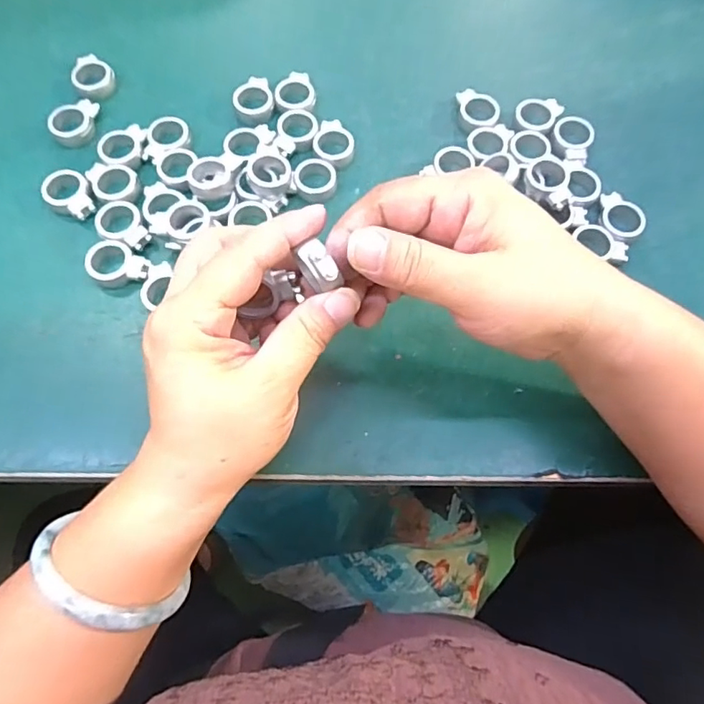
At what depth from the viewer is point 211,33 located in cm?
39.0

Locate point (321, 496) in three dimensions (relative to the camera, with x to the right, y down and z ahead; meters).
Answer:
(-0.028, 0.138, 0.491)

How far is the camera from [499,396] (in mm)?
282

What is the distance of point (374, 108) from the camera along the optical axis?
362 millimetres

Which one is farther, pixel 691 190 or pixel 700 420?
pixel 691 190

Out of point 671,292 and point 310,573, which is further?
point 310,573

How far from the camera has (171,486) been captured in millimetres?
205

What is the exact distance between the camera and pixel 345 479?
0.266 m

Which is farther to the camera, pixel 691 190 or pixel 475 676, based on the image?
pixel 691 190

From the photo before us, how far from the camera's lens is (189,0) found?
40.4 cm

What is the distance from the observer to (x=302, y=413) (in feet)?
0.915

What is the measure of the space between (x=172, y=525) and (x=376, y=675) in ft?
0.352

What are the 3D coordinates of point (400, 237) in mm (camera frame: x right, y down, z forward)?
(19, -43, 205)

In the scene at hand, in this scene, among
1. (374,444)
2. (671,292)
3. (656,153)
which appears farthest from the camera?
(656,153)

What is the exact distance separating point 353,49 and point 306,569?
635 mm

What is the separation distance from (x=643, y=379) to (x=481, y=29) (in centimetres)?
29.5

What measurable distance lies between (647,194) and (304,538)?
0.442 meters

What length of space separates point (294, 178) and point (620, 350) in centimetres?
21.1

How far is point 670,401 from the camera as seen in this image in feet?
0.691

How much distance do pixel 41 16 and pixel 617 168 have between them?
414 millimetres

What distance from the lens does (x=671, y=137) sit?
1.153 ft

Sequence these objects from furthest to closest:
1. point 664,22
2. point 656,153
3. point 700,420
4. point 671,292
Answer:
point 664,22 > point 656,153 > point 671,292 > point 700,420

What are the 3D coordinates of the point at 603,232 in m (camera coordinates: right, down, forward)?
(0.147, -0.068, 0.306)
